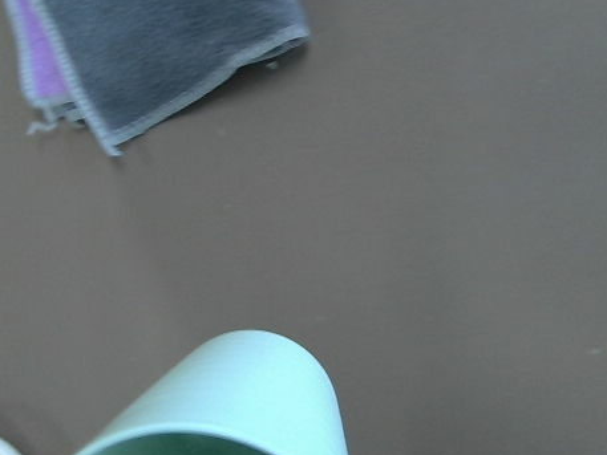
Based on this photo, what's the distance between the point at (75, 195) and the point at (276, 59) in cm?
11.2cm or so.
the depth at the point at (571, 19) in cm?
It's about 24.0cm away.
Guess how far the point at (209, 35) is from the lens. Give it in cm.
25.8cm or so.
